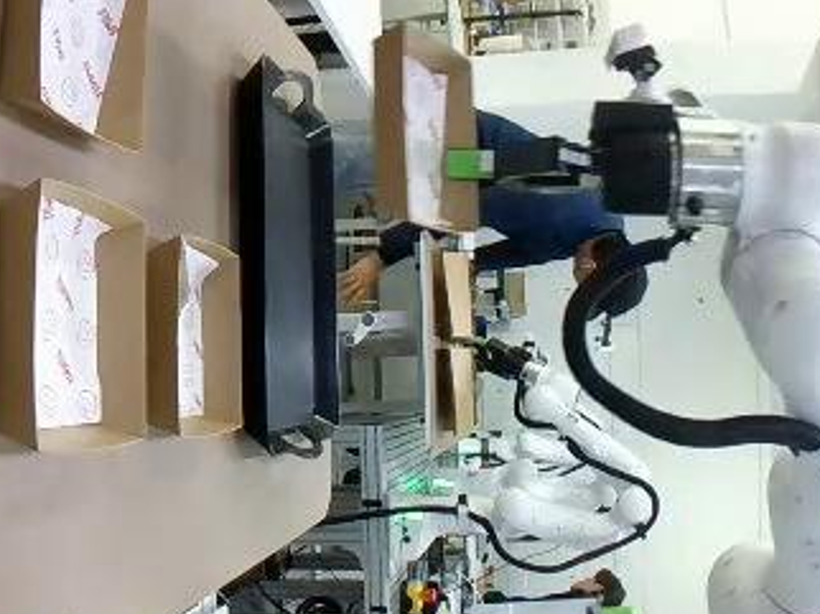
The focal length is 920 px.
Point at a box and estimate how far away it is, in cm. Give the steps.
Position in the image: (120, 250)
Edge pixels: (71, 187), (71, 449)
Size in pixels = 449 - 187 = 262 px
True size ~ 15.7 cm
Distance = focal length * true size / size in pixels = 920 * 15.7 / 262 = 55.1 cm
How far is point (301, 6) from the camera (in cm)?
127.0
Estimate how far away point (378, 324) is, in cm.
268.5
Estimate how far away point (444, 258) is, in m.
2.686
